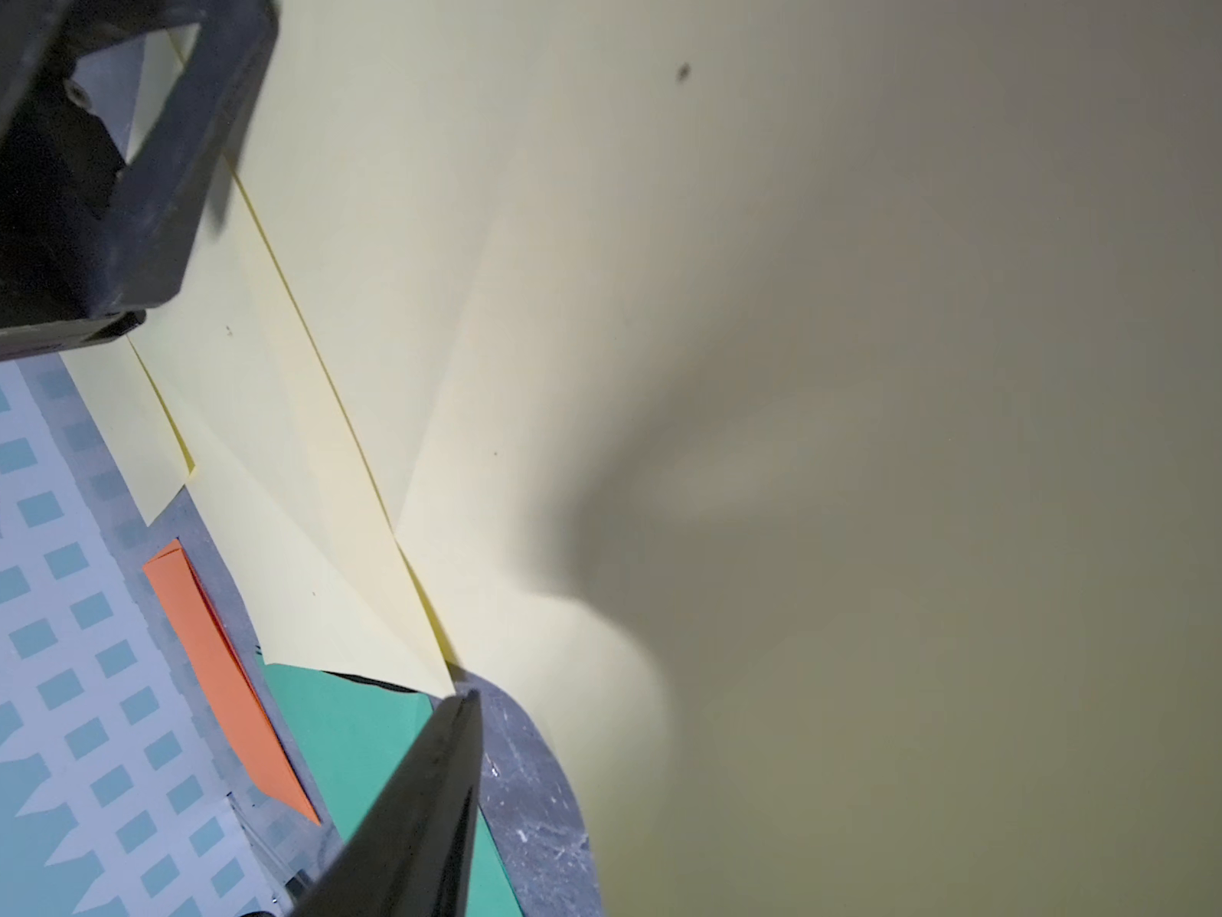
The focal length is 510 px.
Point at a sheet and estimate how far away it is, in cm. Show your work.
Pixel: (186, 595)
Edge pixels: (159, 553), (285, 804)
Apparent size = sqrt((285 - 159)**2 + (804 - 553)**2) = 281 px
True size ~ 20.6 cm
Depth = focal length * true size / apparent size = 510 * 20.6 / 281 = 37.4 cm
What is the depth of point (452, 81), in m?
0.08
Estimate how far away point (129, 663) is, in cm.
61.2
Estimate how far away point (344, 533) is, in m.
0.17
